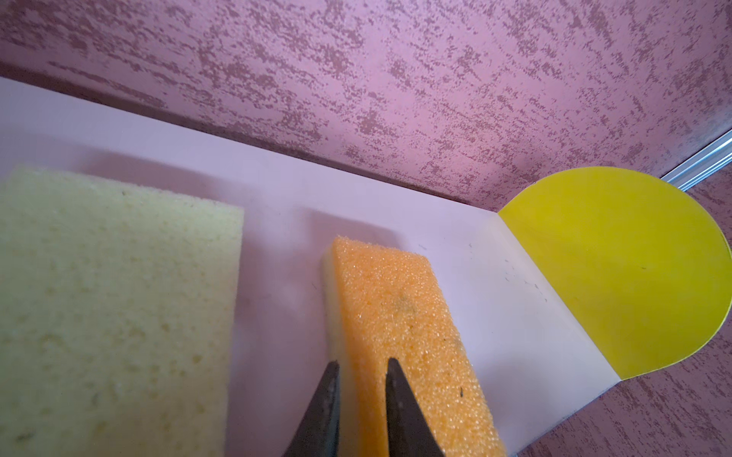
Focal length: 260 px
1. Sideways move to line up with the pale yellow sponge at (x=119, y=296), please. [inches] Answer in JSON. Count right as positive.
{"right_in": -2.8}
